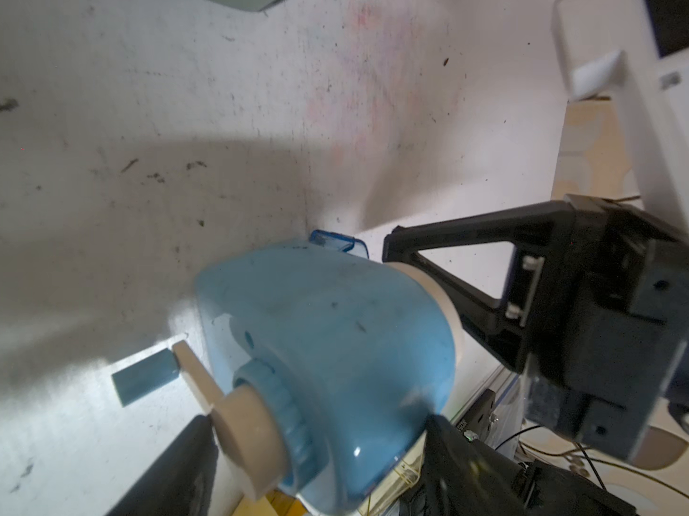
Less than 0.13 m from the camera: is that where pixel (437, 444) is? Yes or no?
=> yes
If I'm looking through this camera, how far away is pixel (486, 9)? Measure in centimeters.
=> 23.1 cm
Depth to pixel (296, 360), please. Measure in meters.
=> 0.077 m
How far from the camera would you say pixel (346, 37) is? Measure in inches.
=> 5.8 in
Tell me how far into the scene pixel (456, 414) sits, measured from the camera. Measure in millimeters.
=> 372 mm
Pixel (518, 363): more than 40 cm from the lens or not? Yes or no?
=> no
